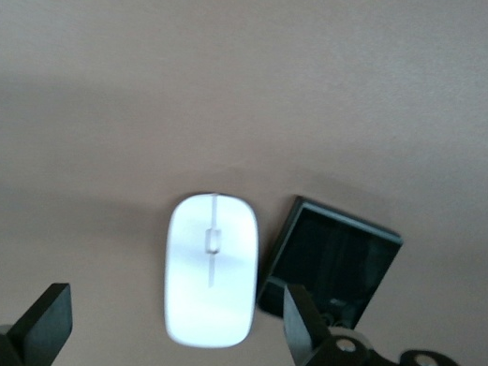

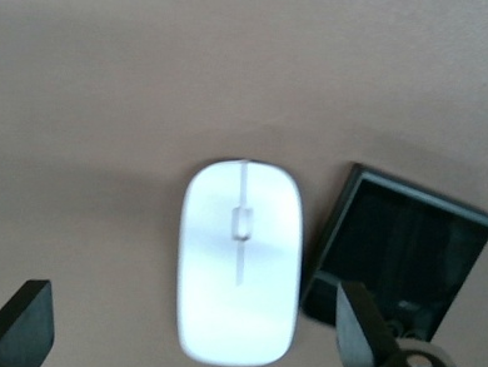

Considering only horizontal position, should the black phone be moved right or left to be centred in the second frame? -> left
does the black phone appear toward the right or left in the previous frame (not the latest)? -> right
